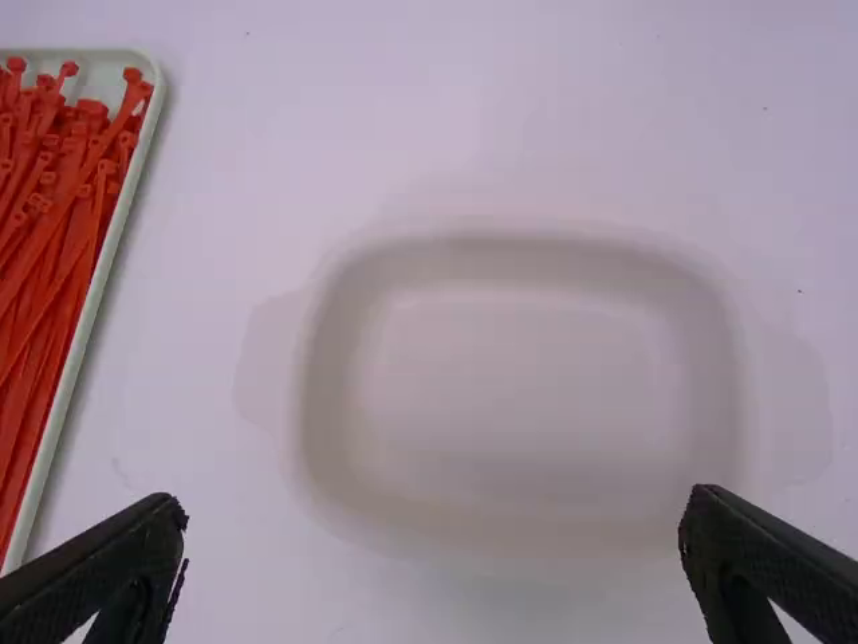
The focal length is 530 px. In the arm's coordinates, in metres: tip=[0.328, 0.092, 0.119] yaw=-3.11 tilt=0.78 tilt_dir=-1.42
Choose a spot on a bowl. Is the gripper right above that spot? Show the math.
Bowl: pixel (516, 389)
Where the gripper would land: (473, 508)
Offset right in the image ≈ 0.022 m
Offset up in the image ≈ 0.054 m
Image right, in the arm's axes = (cos(yaw), sin(yaw)) = (cos(-3.11), sin(-3.11)) = (-1.000, -0.032)
Image up, in the arm's axes = (-sin(yaw), cos(yaw)) = (0.032, -1.000)
Move = offset right × image right + offset up × image up = 0.022 × (-1.000, -0.032) + 0.054 × (0.032, -1.000) = (-0.020, -0.055) m
Target = tip + move = (0.328, 0.092) + (-0.020, -0.055) = (0.308, 0.037) m
Distance to move = √((-0.020)² + (-0.055)²) = 0.059 m
Lined up (within 0.02 m)? 0.059 ≥ 0.02, so no
